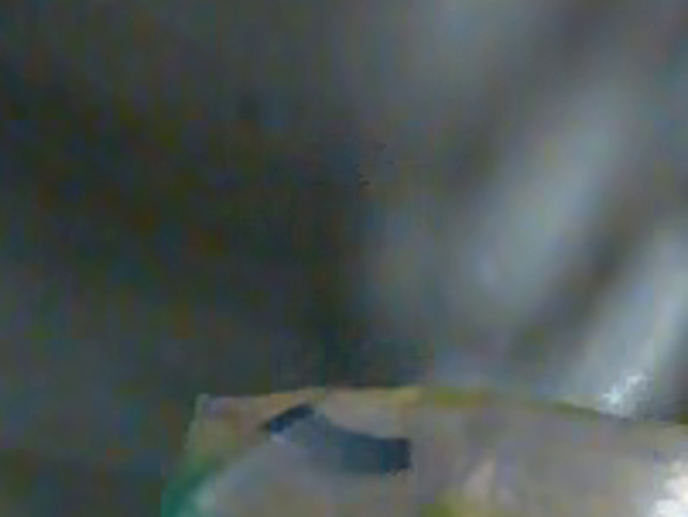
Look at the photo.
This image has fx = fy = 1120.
pixel (22, 371) distance from viewpoint: 0.10m
Euclidean distance pixel (22, 371) to pixel (364, 124): 0.04m
range pixel (415, 361) to pixel (179, 42): 0.04m
3D distance between pixel (282, 385) and pixel (528, 224): 0.03m
distance camera to pixel (364, 124): 0.10m
